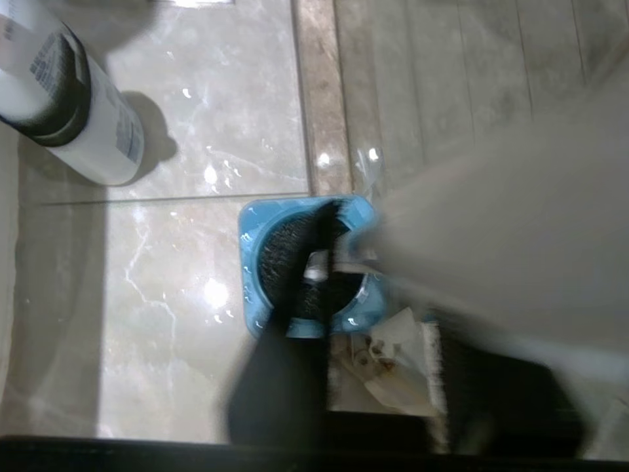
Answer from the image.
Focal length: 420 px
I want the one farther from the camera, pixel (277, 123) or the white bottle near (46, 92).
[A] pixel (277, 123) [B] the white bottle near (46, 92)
A
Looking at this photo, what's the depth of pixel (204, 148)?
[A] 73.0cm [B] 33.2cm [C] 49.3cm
C
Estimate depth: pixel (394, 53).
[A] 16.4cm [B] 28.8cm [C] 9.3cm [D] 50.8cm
D
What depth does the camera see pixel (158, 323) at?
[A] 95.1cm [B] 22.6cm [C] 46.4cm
C
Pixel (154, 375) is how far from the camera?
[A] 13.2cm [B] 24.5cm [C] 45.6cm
C
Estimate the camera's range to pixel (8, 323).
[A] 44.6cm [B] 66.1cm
A
